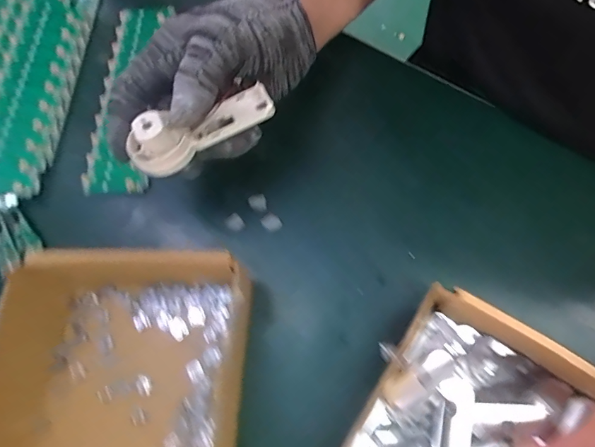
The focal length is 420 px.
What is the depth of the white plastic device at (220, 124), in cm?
27.0
